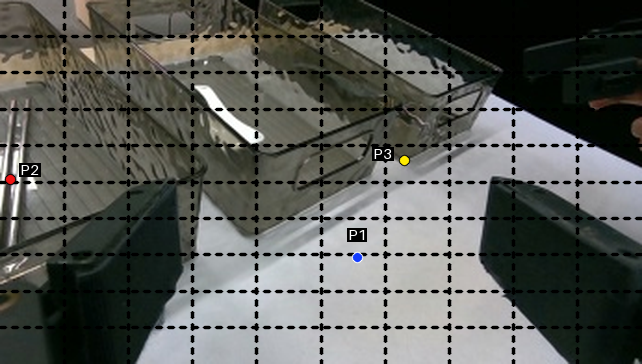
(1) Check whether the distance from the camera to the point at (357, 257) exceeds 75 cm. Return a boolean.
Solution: False
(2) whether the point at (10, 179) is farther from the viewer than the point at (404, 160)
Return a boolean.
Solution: False
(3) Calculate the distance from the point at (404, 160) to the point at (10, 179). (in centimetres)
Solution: 33.6 cm.
